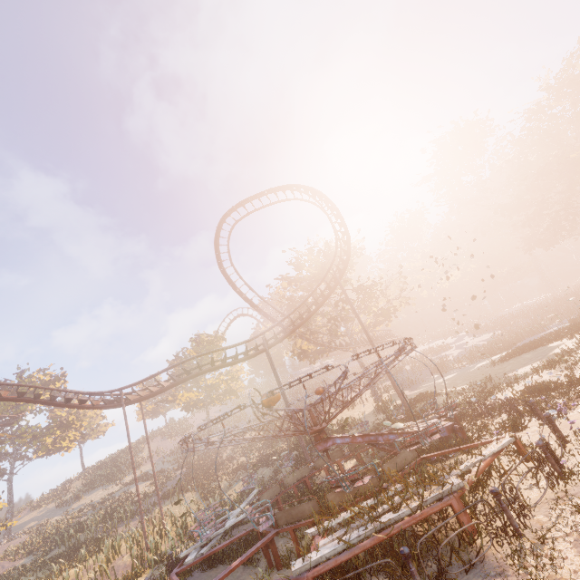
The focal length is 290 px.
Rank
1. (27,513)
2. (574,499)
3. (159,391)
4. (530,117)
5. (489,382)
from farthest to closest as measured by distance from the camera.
(530,117) > (27,513) > (159,391) > (489,382) > (574,499)

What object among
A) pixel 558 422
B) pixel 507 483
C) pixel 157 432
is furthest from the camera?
pixel 157 432

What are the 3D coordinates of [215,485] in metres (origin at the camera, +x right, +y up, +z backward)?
(-6.68, -17.45, -25.91)

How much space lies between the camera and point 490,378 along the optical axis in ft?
61.9

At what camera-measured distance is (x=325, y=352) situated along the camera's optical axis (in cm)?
3566

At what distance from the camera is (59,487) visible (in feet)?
160

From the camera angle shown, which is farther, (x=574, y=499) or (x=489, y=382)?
(x=489, y=382)

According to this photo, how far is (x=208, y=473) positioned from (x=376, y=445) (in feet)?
84.8

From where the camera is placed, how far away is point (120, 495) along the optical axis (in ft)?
115

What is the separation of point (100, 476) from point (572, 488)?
61.6 m

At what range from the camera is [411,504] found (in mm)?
5926

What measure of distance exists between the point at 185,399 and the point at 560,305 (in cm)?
5164

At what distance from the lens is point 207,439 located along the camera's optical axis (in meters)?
8.79

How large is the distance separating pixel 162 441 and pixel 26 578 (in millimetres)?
37211

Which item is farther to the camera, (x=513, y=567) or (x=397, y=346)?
(x=397, y=346)

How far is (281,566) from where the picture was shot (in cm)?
820

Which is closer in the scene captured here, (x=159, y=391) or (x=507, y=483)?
(x=507, y=483)

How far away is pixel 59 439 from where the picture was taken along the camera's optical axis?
4000 centimetres

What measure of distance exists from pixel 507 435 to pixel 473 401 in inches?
333

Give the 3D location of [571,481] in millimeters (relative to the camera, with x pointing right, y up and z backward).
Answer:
(5530, -3767, -5699)

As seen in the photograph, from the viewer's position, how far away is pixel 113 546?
59.4ft

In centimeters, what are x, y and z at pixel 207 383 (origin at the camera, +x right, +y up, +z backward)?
(-1299, -1486, -4594)

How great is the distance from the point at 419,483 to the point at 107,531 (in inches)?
1155
